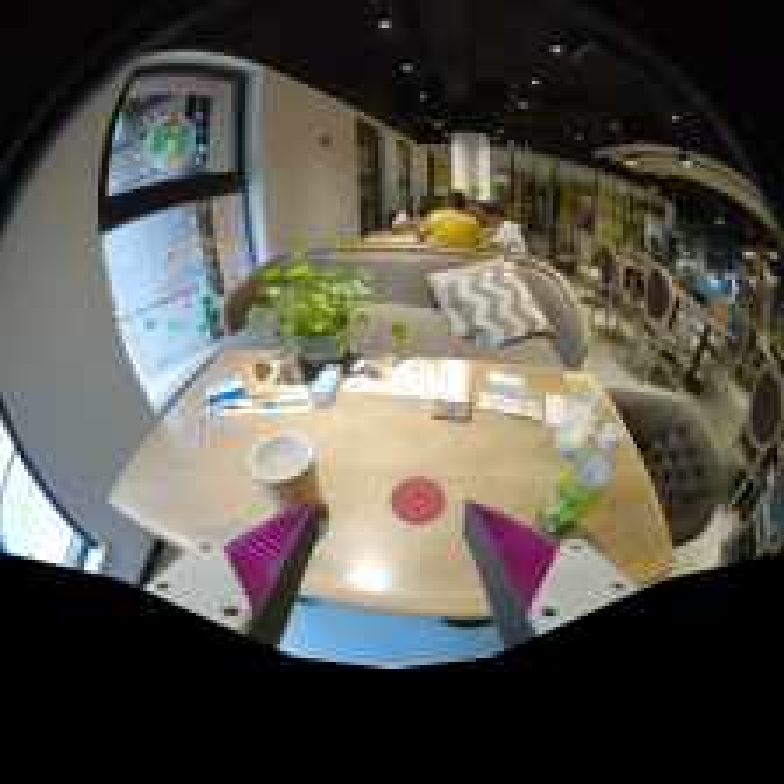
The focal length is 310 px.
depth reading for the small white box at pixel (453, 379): 65.6 cm
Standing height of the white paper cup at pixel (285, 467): 12.9 cm
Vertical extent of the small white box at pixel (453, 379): 5.2 cm
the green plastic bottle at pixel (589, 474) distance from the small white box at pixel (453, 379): 38.8 cm
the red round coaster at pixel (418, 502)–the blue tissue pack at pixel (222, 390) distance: 54.2 cm
